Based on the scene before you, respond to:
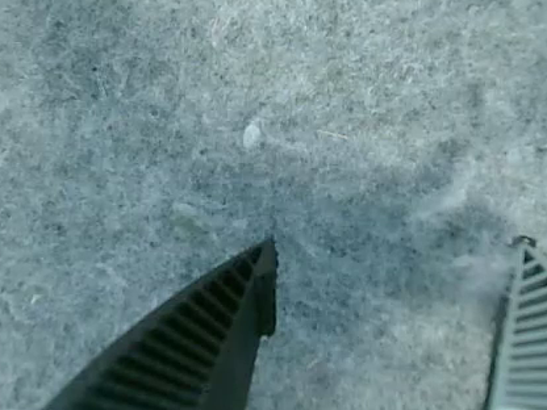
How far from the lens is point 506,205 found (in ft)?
0.430

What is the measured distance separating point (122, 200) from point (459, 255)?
85 mm

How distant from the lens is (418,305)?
0.443 ft

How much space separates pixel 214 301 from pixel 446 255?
5.5 centimetres

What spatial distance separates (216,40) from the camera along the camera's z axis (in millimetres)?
152

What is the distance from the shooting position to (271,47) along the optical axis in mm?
148

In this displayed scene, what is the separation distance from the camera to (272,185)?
145 mm

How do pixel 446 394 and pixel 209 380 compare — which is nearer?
pixel 209 380

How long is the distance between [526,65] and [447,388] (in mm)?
74

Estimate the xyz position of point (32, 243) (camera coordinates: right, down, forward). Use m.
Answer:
(-0.064, 0.010, 0.161)

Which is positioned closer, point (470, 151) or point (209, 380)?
point (209, 380)

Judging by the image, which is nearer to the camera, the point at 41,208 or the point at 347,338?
the point at 347,338

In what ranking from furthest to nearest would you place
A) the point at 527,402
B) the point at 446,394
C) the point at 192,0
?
the point at 192,0 → the point at 446,394 → the point at 527,402

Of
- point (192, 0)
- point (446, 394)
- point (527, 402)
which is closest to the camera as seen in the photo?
point (527, 402)

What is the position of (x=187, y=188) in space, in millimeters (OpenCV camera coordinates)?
(-22, -4, 151)

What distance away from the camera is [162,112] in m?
0.154

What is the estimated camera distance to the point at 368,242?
139 millimetres

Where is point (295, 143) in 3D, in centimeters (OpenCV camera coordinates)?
(0.5, -1.5, 14.5)

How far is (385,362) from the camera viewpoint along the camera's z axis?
0.136 m

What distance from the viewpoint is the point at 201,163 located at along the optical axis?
15.1 centimetres

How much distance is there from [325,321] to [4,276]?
0.283 ft

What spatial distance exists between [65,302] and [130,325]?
1.9 centimetres
